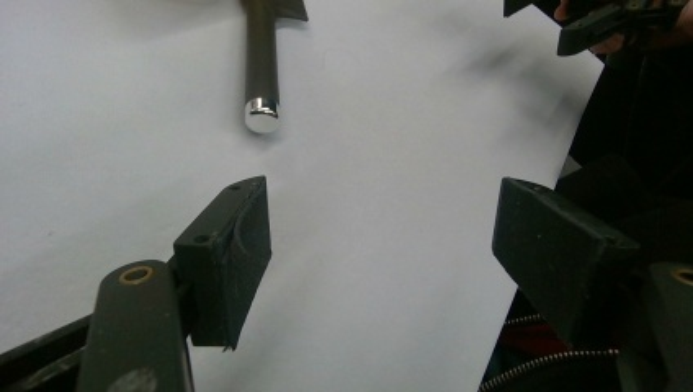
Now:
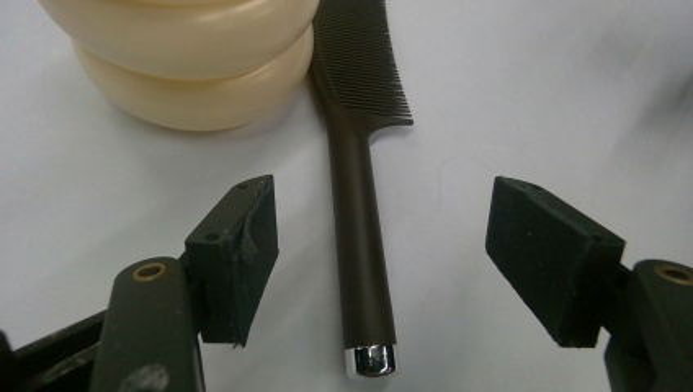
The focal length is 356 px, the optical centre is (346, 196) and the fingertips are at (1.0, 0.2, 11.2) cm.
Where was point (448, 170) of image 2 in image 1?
[330, 54]
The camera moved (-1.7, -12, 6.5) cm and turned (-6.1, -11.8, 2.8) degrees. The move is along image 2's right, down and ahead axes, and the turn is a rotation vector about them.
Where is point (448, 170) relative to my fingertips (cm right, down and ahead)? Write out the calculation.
In image 1: (330, 54)
Lens distortion: small
Without the rotation = (330, 54) rotated by (6.1, 11.8, -2.8) degrees = (397, 5)
Disparity in y = 5 - 170 = -165 px
Pixels from centre = 5 - 196 = -191 px
Depth = (focal length × move down - pixels from centre × move ahead) / disparity = (356 × (-12) - (-191) × 6.5) / (-165) = (-4272 - (-1241.5)) / (-165) = -3030.5 / (-165) = 18.4 cm
Right of the camera = (x - centre x) × depth / focal length = (448 - 346) × 18.4 / 356 = 5.3 cm
Down from the camera = (y - centre y) × depth / focal length = (170 - 196) × 18.4 / 356 = -1.3 cm
From the fingertips = (right, down, depth) - fingertips = (5.3, -1.3, 18.4) - (1.0, 0.2, 11.2) = (4.3, -1.5, 7.2) cm
Between the fingers? no
